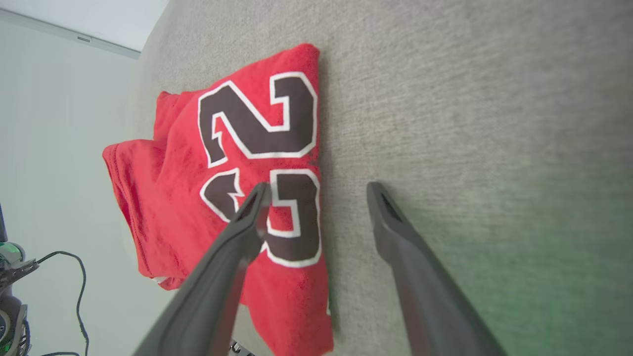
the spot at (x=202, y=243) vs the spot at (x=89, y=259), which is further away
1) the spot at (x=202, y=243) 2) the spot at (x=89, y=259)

2) the spot at (x=89, y=259)

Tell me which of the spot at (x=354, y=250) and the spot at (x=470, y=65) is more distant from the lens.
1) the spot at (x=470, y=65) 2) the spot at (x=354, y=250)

2) the spot at (x=354, y=250)

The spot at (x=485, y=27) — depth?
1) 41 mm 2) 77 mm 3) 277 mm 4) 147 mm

2) 77 mm

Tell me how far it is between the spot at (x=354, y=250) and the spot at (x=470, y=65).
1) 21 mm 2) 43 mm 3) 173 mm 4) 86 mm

4) 86 mm

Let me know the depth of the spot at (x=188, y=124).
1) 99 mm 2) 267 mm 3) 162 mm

3) 162 mm

